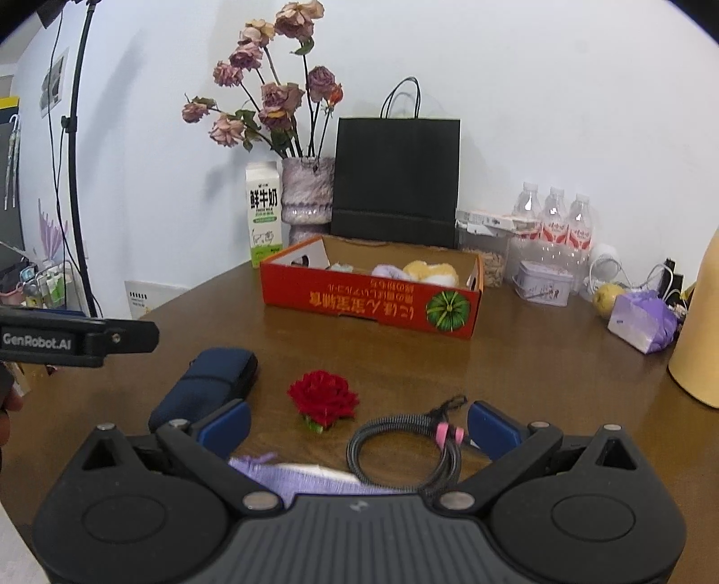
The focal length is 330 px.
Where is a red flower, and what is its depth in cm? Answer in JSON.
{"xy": [323, 398], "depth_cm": 28.1}
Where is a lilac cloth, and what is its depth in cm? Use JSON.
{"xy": [296, 476], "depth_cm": 21.3}
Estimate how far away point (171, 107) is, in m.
0.773
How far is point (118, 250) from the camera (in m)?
1.085
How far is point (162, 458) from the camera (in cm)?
7.3
